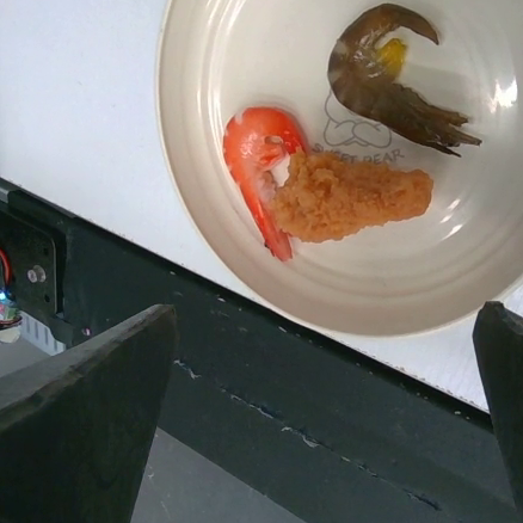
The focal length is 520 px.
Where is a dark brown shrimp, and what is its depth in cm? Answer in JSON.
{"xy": [379, 74], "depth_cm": 21.7}
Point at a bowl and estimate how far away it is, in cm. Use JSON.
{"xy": [219, 32], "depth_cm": 24.8}
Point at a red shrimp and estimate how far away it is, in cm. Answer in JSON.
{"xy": [257, 158], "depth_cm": 25.5}
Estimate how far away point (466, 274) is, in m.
0.221
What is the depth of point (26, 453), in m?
0.076
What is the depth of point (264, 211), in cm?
26.2
